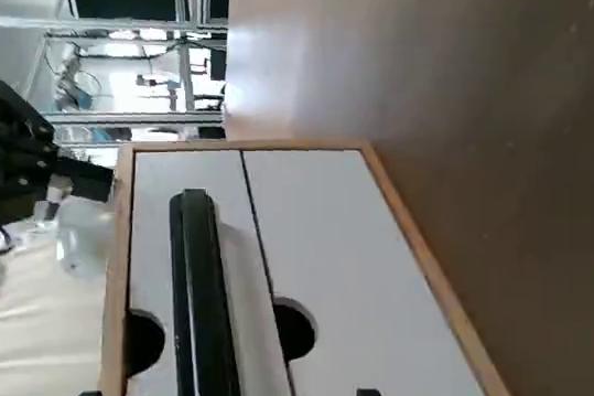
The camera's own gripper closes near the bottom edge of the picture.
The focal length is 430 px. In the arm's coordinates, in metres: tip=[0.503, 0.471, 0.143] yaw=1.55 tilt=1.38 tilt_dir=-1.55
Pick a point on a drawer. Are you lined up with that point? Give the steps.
Drawer: pixel (256, 341)
Where the gripper would land if it went straight down: (579, 355)
Error right in the picture ≈ -0.071 m
Error up in the picture ≈ -0.009 m, ignoring height (the point only appears above the landing spot because of the viewpoint)
Picture right, in the arm's axes = (cos(yaw), sin(yaw)) = (cos(1.55), sin(1.55)) = (0.021, 1.000)
Picture up, in the arm's axes = (-sin(yaw), cos(yaw)) = (-1.000, 0.021)
Move = error right * picture right + error up * picture up = -0.071 * (0.021, 1.000) + (-0.009) * (-1.000, 0.021) = (0.008, -0.071) m
Goal = tip + move = (0.503, 0.471) + (0.008, -0.071) = (0.511, 0.400) m
Length of the move = sqrt(0.008^2 + (-0.071)^2) = 0.071 m
Lined up (within 0.02 m)? 0.071 >= 0.02, so no
